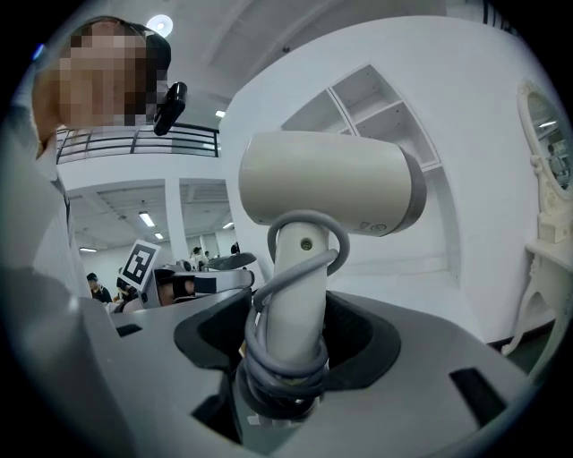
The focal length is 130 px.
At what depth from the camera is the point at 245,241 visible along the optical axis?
1.905 meters

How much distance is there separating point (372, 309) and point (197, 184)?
2665mm

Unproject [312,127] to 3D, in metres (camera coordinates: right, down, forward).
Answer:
(0.190, -0.756, 0.879)

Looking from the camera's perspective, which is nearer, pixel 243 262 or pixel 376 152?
pixel 376 152

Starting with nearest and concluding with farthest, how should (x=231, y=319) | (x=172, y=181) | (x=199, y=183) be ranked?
(x=231, y=319) → (x=172, y=181) → (x=199, y=183)

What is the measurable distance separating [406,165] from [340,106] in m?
0.771

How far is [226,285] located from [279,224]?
4.93 inches

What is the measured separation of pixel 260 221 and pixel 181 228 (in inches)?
81.75

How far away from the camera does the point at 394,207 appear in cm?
7.1

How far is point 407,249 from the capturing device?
1.984 feet

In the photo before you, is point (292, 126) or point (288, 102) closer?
point (292, 126)

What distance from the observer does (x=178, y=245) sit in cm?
153.2

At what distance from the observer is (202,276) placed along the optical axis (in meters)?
0.155

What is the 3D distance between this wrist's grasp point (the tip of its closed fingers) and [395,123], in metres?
0.919

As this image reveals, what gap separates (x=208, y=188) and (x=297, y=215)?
9.840ft

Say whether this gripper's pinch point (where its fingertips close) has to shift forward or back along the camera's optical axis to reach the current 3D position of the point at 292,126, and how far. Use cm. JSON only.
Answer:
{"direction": "forward", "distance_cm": 72.8}

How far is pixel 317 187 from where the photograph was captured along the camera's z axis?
74mm

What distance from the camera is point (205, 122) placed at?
256.9cm

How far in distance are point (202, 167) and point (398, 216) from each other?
100.40 inches

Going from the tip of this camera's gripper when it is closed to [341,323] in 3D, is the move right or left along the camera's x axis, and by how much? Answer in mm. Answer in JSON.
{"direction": "right", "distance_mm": 37}

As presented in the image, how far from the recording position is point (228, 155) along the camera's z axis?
6.615 ft

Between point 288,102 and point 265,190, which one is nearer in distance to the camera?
point 265,190

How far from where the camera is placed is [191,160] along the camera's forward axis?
179.3 cm

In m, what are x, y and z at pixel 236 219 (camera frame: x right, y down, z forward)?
(-0.777, -0.117, 2.024)

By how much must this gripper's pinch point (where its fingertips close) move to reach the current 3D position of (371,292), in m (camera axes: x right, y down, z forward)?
(0.428, 0.277, 0.467)

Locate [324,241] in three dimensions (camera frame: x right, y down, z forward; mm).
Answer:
(23, 9, 81)

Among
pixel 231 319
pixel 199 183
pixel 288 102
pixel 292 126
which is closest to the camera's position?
pixel 231 319
